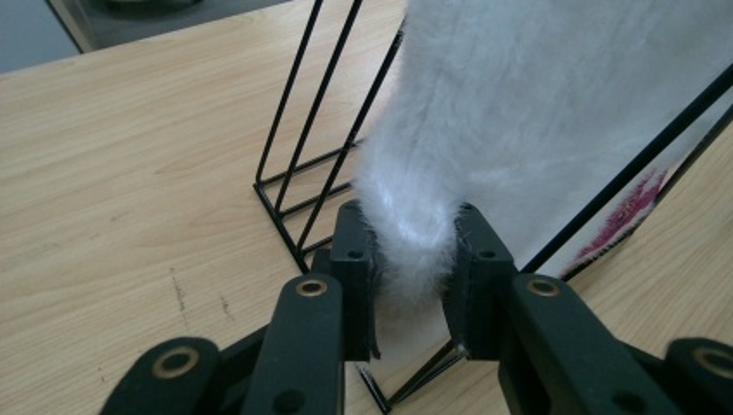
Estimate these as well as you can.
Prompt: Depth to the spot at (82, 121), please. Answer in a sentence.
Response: The spot at (82, 121) lies at roughly 28.7 centimeters from the camera.

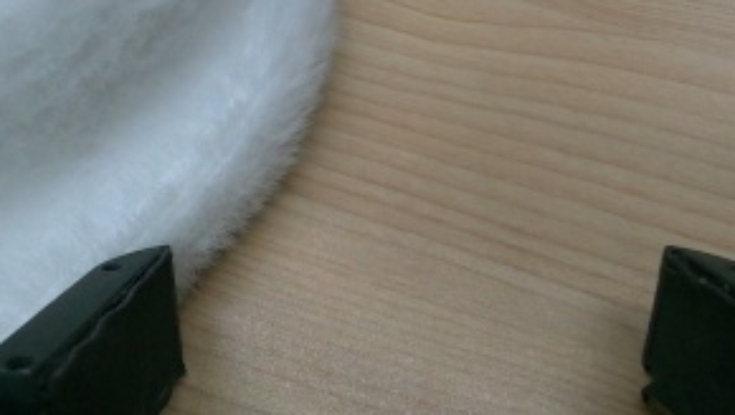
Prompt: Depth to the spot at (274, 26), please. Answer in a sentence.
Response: The spot at (274, 26) lies at roughly 13.5 centimeters from the camera.

